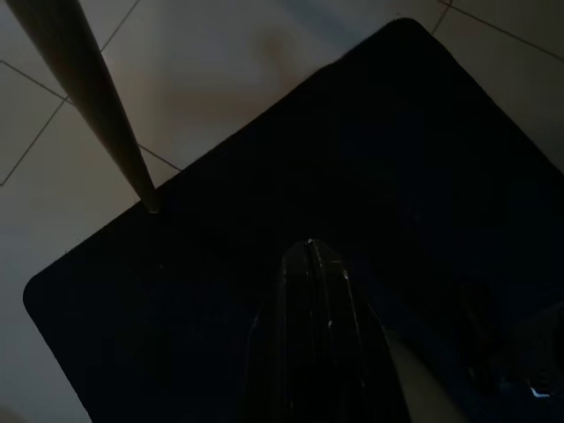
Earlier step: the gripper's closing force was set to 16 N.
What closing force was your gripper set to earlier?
My gripper's closing force was set to 16 N.

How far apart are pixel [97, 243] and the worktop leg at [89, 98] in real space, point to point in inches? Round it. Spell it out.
seventeen inches

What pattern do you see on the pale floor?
Thin dark lines cross the floor, dividing it into tiles.

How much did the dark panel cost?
I can't tell from a photo.

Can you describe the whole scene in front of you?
I'm looking at a dim scene with a large dark, flat panel with rounded corners above or on a pale tiled floor. A tapered, brownish leg-like piece comes in from the upper left, and my dark gripper is at the bottom. Some dark, hard-to-identify shapes are at the lower right.

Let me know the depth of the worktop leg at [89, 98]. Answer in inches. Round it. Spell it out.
fourteen inches

